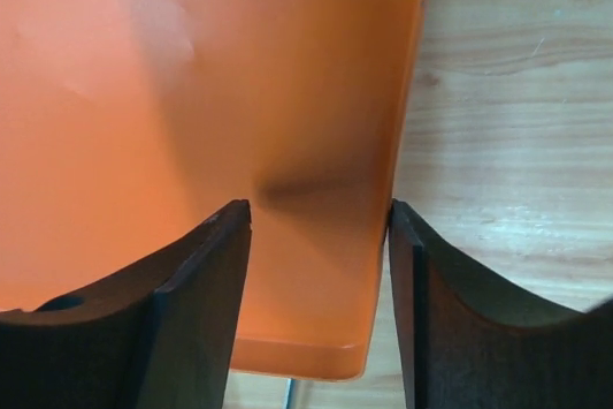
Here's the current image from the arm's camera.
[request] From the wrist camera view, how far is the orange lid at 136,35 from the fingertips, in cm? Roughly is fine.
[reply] I'd put it at 8 cm.
